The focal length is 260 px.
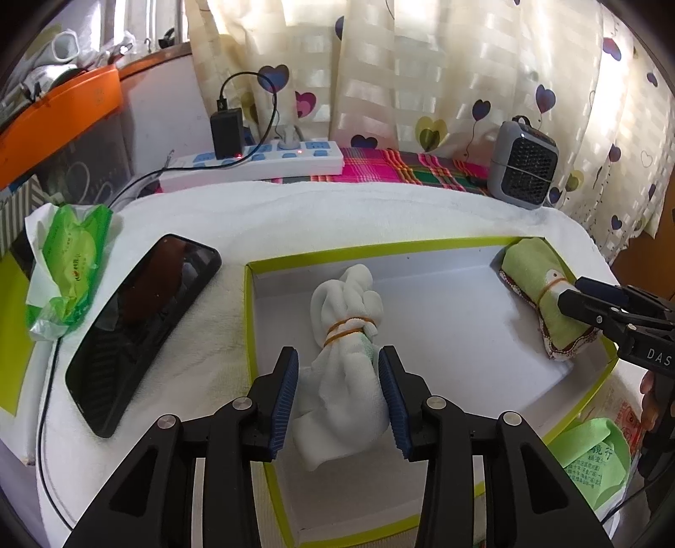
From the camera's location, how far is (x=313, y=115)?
13.84 inches

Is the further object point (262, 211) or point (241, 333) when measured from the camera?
point (262, 211)

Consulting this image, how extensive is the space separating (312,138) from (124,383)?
418 millimetres

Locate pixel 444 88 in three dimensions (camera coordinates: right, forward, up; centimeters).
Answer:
(17.7, 30.8, 32.6)

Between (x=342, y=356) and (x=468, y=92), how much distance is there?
1.485ft

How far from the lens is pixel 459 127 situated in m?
0.36

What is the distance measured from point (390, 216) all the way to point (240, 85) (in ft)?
0.95

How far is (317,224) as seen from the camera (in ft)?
0.75

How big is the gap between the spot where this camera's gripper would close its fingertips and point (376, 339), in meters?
0.04

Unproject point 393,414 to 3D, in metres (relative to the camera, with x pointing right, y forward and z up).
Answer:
(0.020, 0.084, -0.046)

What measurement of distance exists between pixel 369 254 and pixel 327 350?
0.07 meters

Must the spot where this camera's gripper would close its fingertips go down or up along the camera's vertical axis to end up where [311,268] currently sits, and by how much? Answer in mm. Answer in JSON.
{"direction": "up", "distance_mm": 46}

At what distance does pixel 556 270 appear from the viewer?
0.513 ft

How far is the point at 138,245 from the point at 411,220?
273 mm

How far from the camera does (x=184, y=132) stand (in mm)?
327

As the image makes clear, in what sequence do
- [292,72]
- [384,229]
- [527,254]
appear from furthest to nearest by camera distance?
[292,72]
[384,229]
[527,254]

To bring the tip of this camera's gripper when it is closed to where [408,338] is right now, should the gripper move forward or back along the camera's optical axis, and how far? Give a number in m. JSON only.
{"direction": "forward", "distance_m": 0.028}

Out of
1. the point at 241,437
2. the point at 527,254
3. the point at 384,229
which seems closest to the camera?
the point at 241,437

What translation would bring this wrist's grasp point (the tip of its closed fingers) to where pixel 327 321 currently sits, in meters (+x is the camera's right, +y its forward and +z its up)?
(-0.004, 0.000, 0.017)

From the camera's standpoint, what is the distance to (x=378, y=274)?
0.18 metres

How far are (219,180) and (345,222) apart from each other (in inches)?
7.19

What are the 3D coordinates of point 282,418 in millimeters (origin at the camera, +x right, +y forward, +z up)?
(-18, 78, -44)

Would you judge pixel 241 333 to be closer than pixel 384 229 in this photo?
Yes

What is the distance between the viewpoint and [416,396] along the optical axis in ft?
0.26

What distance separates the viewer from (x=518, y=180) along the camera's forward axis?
29.8 cm

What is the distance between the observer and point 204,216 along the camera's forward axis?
228mm

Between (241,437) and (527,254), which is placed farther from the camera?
(527,254)
